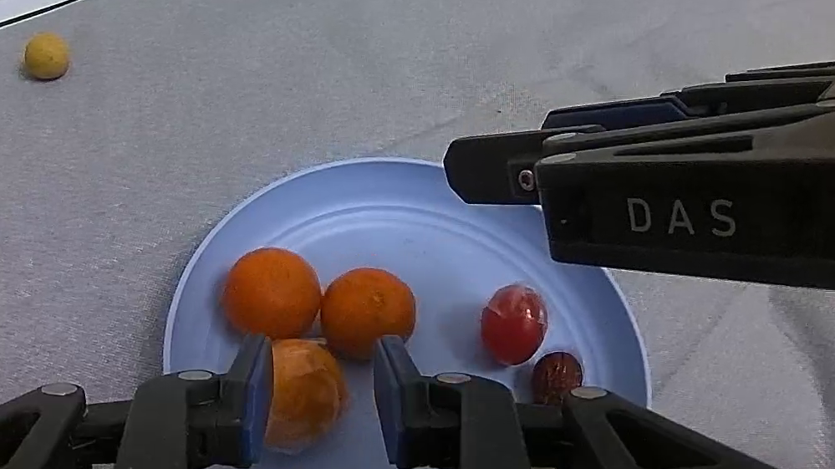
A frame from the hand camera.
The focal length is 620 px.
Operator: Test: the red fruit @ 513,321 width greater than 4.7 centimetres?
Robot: no
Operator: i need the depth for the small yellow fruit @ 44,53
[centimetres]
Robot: It's roughly 31.8 centimetres from the lens.
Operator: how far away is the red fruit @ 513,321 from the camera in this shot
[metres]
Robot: Its depth is about 0.238 metres.
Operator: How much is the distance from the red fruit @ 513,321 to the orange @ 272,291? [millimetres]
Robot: I'd say 96 millimetres.
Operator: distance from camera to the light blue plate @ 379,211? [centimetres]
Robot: Roughly 28.9 centimetres from the viewpoint.
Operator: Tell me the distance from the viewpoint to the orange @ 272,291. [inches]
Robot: Somewhere near 9.2 inches.
